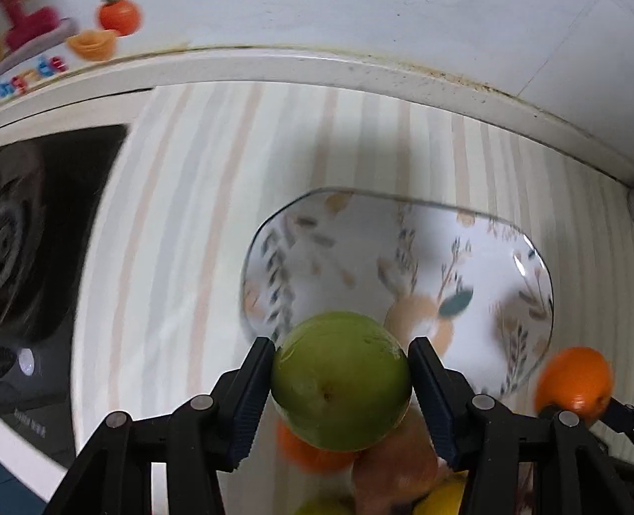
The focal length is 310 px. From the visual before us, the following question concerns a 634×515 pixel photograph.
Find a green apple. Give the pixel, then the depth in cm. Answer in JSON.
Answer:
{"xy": [341, 380], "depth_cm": 8.5}

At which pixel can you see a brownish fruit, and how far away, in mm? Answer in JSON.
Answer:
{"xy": [395, 467], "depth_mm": 163}

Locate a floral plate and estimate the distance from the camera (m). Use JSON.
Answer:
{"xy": [378, 244], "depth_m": 0.251}

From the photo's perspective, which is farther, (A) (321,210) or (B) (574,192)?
(B) (574,192)

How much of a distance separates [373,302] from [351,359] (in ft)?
0.511

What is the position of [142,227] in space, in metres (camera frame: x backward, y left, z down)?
(-0.257, 0.167, -0.029)

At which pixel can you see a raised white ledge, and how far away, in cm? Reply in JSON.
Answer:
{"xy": [338, 69], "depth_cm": 27.1}

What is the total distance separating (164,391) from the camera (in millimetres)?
224

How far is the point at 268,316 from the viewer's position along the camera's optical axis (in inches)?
8.87

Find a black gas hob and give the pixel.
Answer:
[5, 244]

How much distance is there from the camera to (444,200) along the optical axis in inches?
10.69

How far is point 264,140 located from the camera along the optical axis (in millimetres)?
280

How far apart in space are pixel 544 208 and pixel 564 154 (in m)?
0.122

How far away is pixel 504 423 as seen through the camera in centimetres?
5.5

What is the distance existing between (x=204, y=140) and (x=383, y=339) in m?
0.270

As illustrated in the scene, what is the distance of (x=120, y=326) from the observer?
0.770 feet

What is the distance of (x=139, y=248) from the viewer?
0.252 meters

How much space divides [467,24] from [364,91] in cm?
13.7

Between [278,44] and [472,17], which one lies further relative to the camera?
[278,44]

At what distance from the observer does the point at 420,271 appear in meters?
0.248

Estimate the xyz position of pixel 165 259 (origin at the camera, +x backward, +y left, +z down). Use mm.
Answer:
(-251, 136, 2)

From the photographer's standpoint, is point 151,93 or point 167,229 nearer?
point 167,229

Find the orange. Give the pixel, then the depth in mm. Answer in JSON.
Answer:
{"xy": [575, 380], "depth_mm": 115}
